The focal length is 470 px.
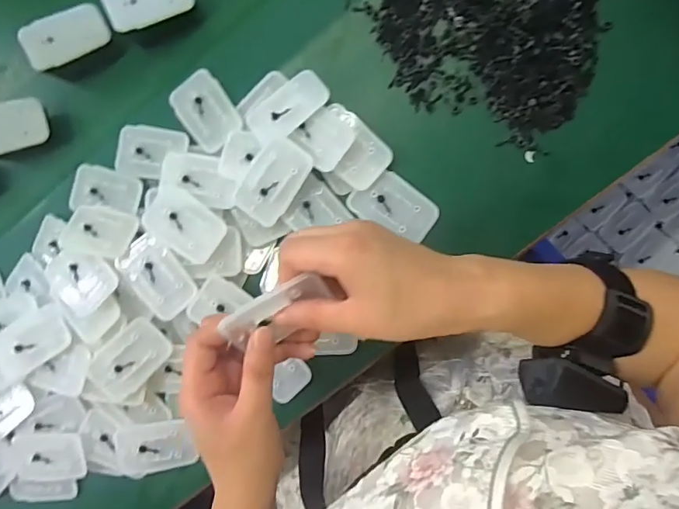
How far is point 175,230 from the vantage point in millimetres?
386

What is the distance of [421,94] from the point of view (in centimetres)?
38.3

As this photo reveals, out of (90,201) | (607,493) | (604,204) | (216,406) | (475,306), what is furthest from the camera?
(604,204)

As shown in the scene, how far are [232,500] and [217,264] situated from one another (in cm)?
17.9

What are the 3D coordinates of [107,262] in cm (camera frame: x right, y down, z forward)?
(-19.6, 0.7, 39.4)

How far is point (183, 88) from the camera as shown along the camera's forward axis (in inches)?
15.88

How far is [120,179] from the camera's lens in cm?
41.4

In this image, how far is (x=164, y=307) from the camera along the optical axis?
390mm

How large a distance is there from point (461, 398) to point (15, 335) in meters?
0.380

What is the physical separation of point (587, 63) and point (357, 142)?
18.8cm

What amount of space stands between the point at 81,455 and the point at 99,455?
1.5cm

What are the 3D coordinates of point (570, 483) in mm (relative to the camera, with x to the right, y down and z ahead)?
(101, 100, 202)

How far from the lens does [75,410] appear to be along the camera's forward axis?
41.3 cm

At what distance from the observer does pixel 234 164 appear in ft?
1.281

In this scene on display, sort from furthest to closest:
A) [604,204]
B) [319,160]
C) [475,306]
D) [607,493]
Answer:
[604,204]
[319,160]
[475,306]
[607,493]

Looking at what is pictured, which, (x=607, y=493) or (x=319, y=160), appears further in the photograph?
(x=319, y=160)

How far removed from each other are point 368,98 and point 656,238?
1.591 feet

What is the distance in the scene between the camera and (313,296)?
11.45 inches

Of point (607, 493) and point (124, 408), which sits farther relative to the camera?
point (124, 408)

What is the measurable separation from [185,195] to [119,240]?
0.070 m

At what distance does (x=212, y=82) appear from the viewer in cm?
39.9

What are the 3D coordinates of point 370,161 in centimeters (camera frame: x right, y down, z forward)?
(2.5, -7.6, 37.8)
